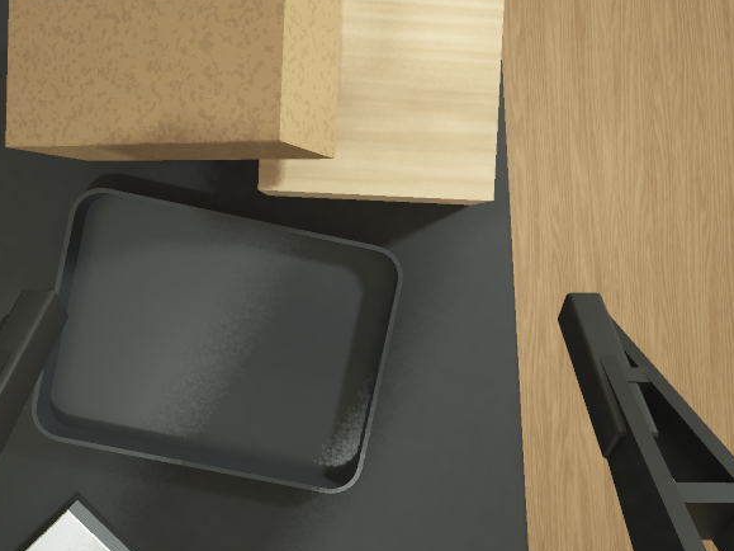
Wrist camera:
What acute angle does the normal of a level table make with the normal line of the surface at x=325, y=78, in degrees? 66
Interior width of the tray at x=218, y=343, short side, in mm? 109
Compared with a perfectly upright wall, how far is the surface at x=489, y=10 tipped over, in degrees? 90
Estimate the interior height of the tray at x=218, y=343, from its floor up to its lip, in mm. 12
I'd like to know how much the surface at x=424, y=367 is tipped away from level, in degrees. 0
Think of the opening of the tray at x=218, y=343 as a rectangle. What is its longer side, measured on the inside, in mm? 144
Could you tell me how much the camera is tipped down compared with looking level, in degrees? 84
